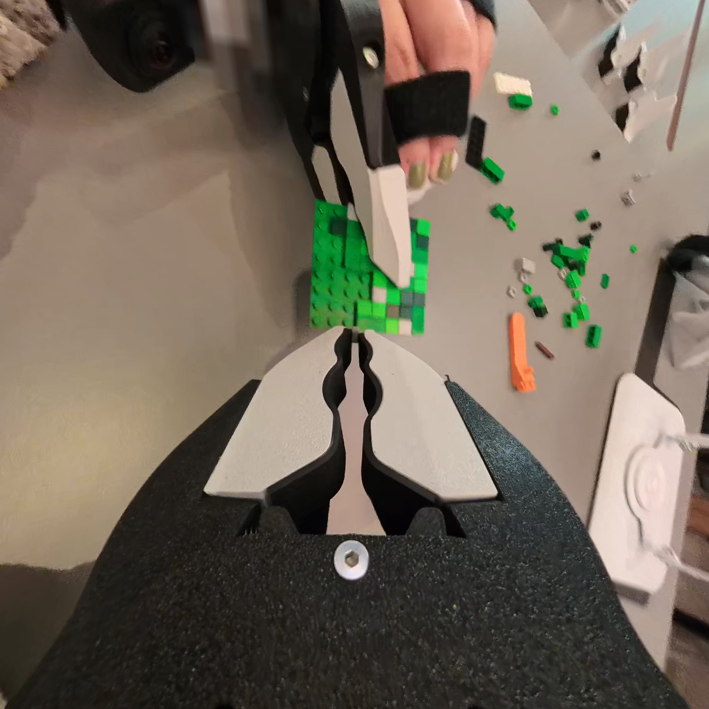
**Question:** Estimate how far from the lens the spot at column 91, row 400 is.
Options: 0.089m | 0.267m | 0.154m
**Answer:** 0.154m

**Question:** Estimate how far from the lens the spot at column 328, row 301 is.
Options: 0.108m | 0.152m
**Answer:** 0.152m

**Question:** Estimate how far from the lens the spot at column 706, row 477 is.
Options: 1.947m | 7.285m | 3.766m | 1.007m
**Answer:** 1.947m

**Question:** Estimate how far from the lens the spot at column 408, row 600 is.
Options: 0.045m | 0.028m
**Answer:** 0.045m

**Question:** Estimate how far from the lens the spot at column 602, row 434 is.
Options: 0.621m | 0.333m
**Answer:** 0.333m

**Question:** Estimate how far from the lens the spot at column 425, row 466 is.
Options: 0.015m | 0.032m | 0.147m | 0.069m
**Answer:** 0.069m

